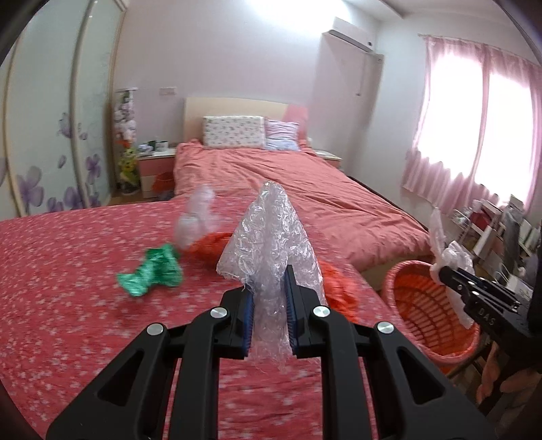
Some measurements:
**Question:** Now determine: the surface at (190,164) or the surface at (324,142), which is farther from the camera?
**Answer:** the surface at (324,142)

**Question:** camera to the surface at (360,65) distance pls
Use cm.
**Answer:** 232 centimeters

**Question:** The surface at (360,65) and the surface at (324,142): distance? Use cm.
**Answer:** 146 centimeters

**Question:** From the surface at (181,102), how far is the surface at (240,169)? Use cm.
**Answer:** 122 centimeters

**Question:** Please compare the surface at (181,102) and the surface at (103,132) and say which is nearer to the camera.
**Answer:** the surface at (103,132)

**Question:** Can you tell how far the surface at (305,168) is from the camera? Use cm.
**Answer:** 181 centimeters

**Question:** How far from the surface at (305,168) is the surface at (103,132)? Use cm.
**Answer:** 212 centimeters

